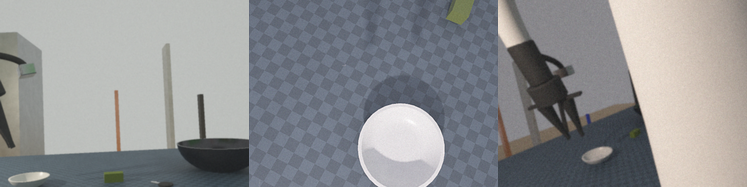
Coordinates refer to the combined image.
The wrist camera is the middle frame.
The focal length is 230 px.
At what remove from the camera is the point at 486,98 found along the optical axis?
0.235m

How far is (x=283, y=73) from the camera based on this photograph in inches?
8.75

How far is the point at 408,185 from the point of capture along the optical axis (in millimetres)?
199

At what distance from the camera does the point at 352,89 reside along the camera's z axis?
0.225 m

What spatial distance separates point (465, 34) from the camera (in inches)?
9.71

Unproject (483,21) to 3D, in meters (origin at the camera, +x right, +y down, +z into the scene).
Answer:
(0.123, -0.080, 0.251)

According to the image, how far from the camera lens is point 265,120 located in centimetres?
21.3

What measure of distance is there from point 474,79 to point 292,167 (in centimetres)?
19.9

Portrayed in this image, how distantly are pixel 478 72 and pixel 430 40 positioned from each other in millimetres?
61

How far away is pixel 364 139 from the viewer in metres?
0.203

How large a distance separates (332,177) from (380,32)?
0.152 meters

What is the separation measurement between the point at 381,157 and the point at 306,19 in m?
0.159

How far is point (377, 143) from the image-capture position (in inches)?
8.39

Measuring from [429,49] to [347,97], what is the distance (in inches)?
3.92

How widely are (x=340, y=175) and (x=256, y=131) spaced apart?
8.8 centimetres

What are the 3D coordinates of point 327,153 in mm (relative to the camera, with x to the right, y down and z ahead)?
(-43, 56, 212)

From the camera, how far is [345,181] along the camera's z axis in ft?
0.685

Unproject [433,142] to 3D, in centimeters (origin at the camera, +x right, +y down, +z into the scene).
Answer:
(5.5, 4.5, 21.0)
